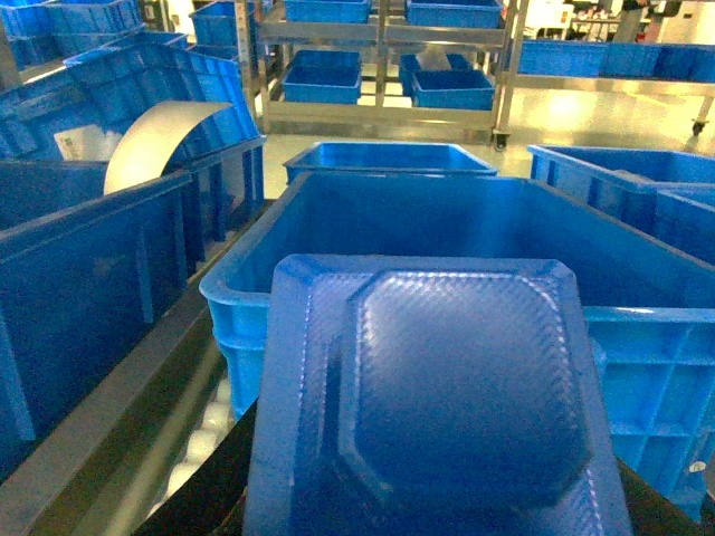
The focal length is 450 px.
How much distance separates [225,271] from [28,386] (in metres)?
0.193

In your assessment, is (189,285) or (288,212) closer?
(288,212)

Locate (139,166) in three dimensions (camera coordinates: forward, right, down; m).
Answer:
(0.537, -0.272, -0.135)

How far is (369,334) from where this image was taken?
6.4cm

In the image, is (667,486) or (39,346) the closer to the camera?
(667,486)

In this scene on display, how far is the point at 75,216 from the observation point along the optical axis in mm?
360

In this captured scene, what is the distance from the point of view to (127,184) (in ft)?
1.779

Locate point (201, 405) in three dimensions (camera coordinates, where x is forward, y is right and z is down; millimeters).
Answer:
(459, -169, 129)

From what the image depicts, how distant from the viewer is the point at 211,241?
746mm

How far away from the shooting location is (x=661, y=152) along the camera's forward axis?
101.5cm

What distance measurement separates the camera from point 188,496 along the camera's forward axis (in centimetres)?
6.5

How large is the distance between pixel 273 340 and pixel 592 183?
0.779 m

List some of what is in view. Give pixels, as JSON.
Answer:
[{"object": "blue crate", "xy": [370, 213]}]

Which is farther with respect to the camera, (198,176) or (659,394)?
(198,176)

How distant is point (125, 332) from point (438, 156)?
0.767m

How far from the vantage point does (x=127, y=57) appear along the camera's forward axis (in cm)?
59.0

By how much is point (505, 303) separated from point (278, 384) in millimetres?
35

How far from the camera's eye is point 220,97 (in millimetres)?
821
